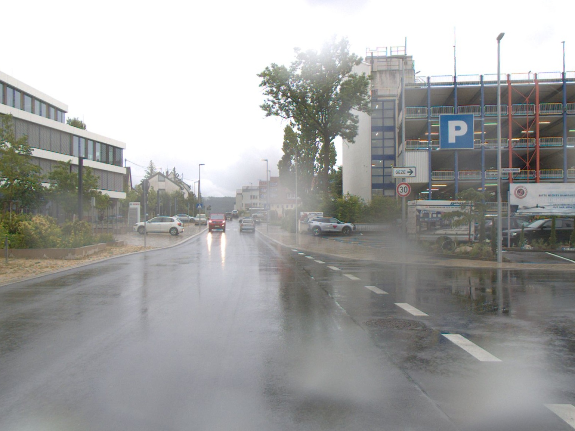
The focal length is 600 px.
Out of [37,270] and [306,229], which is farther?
[306,229]

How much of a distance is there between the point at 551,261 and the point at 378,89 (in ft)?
168

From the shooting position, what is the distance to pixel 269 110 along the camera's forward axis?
59878 millimetres

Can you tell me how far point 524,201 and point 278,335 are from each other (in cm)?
2249

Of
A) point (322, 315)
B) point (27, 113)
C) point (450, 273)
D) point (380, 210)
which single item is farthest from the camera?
point (27, 113)

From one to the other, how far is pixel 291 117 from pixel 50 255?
4167cm

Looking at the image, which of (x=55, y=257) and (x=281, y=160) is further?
(x=281, y=160)

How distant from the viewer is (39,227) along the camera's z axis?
22.6m

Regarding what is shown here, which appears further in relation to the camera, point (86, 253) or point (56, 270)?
point (86, 253)

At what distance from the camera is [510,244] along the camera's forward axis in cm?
2757

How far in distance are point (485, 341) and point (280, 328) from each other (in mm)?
2692

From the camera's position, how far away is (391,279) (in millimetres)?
25521

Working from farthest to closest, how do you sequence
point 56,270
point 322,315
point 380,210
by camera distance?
point 380,210 → point 56,270 → point 322,315

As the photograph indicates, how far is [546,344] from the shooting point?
7576mm

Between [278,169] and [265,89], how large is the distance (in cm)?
1554

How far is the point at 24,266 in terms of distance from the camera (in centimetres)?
1819

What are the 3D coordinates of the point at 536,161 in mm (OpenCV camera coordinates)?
(24584, -5062, 60137)

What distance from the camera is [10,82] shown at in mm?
75597

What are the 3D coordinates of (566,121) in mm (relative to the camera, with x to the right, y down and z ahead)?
(28761, -9190, 62698)

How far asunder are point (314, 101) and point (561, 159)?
98.7 feet

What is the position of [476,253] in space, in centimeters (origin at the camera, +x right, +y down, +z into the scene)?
(718, 138, 2308)

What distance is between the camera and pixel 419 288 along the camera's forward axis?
1021 inches

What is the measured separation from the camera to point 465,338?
25.6 feet
